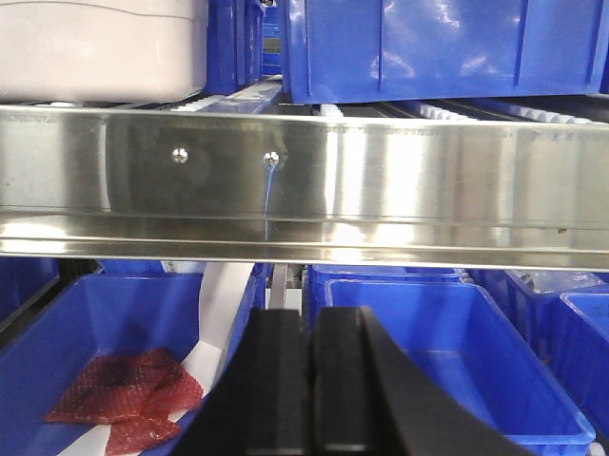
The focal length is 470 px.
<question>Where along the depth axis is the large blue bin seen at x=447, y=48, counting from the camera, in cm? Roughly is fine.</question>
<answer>60 cm, roughly.</answer>
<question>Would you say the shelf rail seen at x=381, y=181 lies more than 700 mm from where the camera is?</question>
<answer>no</answer>
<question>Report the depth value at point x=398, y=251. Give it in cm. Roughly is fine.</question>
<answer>Estimated at 31 cm.</answer>
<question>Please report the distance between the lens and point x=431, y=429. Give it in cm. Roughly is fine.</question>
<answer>7 cm, roughly.</answer>
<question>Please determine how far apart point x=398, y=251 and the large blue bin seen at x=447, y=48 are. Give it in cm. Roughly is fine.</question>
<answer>roughly 39 cm</answer>
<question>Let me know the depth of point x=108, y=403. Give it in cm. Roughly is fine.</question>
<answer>82 cm or so.</answer>
